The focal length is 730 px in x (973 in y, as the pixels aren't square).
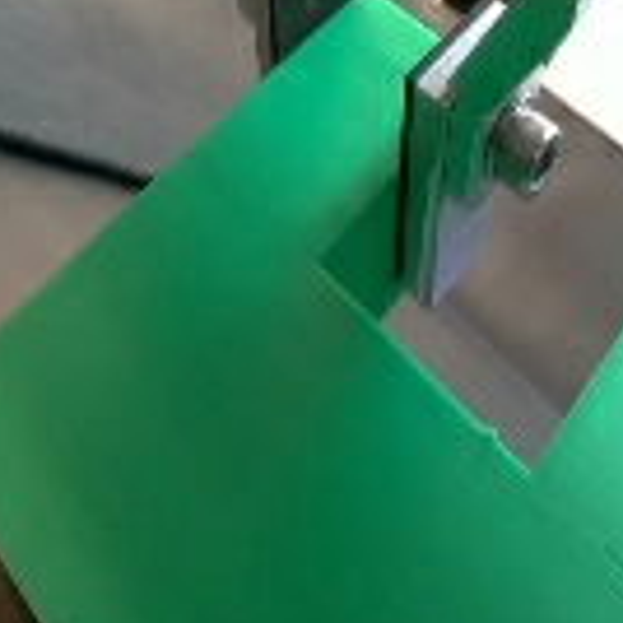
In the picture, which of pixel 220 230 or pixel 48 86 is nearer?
pixel 220 230

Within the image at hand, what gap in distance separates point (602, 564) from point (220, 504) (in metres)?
0.051

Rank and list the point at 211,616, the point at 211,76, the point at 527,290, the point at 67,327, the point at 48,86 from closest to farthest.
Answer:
the point at 211,616 < the point at 67,327 < the point at 48,86 < the point at 211,76 < the point at 527,290

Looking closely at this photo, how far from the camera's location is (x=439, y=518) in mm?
97

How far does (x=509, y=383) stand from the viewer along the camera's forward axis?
1.665 ft

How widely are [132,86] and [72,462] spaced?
28.0cm

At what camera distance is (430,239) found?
4.97 inches

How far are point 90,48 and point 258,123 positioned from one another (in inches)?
9.35

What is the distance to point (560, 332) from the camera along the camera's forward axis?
1.747 feet

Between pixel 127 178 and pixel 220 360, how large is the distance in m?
0.259

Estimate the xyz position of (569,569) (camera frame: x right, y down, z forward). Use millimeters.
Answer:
(34, 25, 93)

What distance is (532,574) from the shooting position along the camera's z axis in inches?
3.66

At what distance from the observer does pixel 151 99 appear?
0.368 m

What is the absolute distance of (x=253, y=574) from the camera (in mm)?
94

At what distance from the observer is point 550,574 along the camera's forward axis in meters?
0.093

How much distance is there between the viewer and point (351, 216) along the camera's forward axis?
12.0 cm

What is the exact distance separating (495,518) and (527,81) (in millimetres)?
51

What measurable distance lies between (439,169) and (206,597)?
0.202 feet

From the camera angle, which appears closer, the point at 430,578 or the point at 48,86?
the point at 430,578

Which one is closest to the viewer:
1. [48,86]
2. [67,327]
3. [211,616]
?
[211,616]

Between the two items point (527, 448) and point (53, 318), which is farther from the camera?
point (527, 448)

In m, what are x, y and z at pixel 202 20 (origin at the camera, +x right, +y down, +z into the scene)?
(-0.062, -0.123, 0.415)

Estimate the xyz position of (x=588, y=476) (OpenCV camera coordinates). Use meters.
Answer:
(0.039, 0.017, 0.099)
